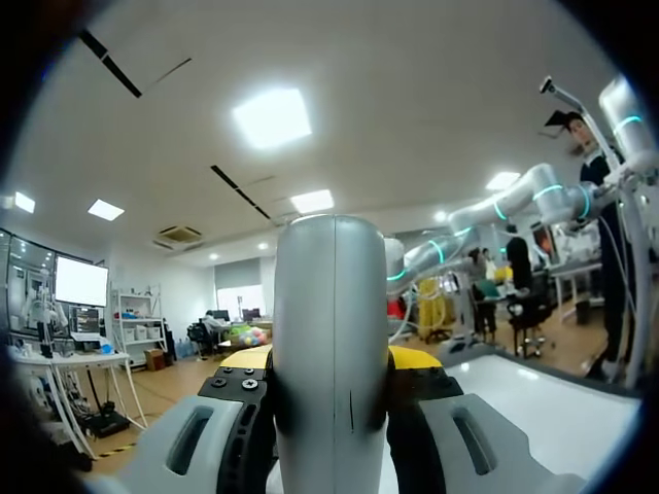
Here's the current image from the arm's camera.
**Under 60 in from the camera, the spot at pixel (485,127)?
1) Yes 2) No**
2) No

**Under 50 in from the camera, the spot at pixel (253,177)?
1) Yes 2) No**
2) No

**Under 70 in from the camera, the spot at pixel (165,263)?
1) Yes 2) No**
2) No

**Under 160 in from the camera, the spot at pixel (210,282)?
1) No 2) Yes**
1) No

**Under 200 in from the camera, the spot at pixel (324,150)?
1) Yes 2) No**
1) Yes

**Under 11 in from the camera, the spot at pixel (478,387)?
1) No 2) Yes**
1) No

